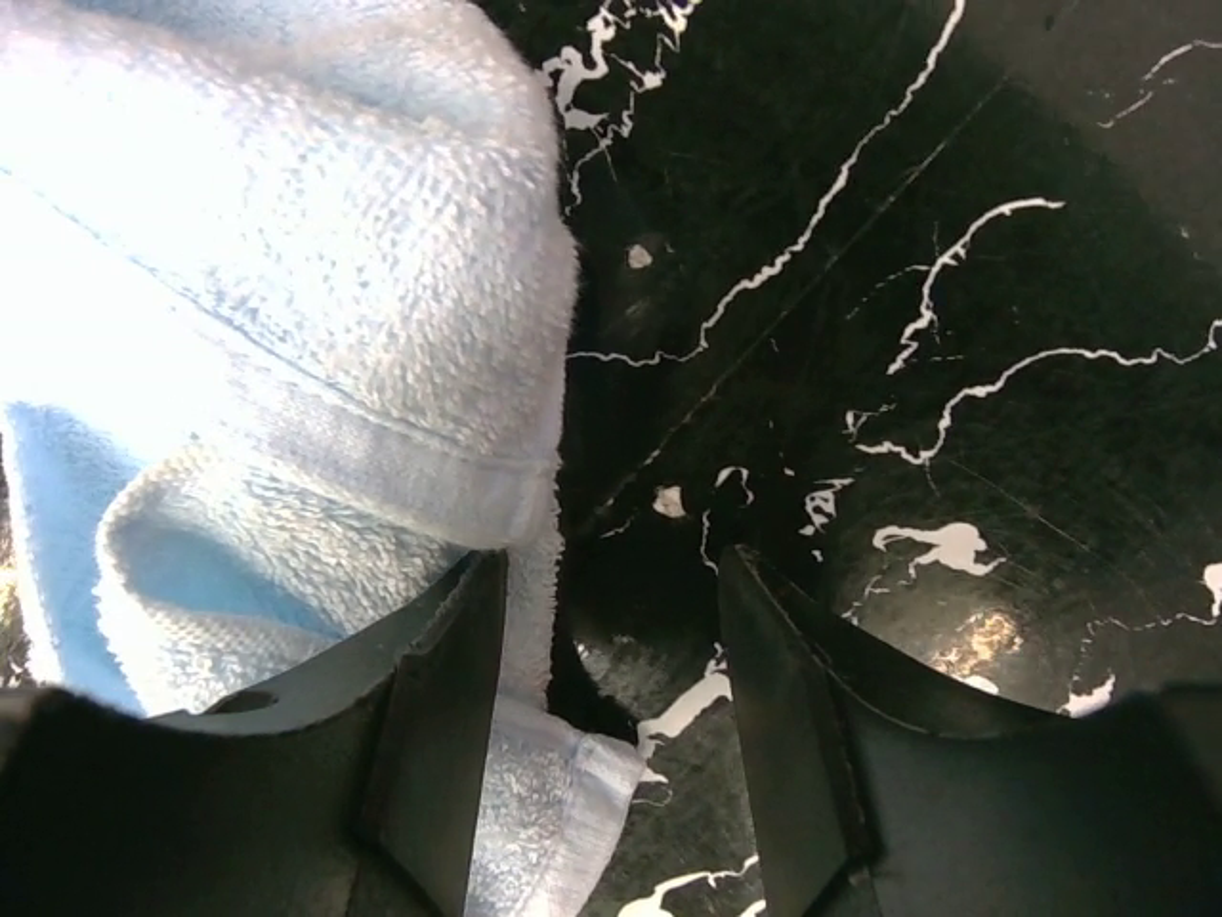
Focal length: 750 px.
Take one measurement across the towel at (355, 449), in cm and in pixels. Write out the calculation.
Real span ≈ 10.7 cm
Edges: (11, 490), (561, 425)
Apparent span = √((561 − 11)² + (490 − 425)²) = 554 px
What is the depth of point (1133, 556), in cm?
13.8
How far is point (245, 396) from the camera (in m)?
0.12
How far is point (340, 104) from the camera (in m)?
0.11
